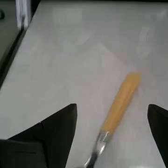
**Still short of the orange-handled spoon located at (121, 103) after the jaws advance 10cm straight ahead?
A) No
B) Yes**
A

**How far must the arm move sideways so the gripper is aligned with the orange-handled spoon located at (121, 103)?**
right: 1.6cm

